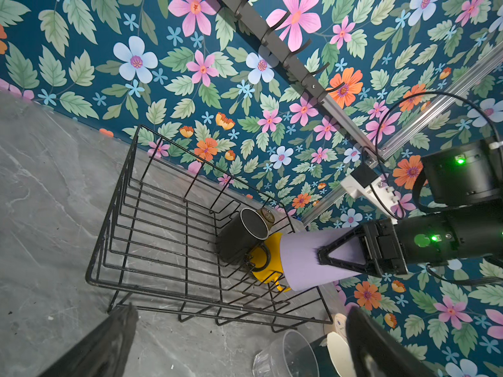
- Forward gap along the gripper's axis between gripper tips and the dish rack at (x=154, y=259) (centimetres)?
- About 25.6 centimetres along the axis.
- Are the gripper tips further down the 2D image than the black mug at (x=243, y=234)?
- Yes.
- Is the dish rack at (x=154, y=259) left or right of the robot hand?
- Left.
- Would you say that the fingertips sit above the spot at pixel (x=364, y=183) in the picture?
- No.
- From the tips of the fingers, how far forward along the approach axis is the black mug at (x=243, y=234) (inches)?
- 12.0 inches more.
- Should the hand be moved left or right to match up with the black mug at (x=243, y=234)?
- That's right.
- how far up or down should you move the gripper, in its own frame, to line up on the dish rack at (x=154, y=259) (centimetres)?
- Move the gripper 19.3 centimetres down.
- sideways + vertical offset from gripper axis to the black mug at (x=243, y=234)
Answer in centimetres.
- It's 1.0 centimetres right and 17.8 centimetres down.
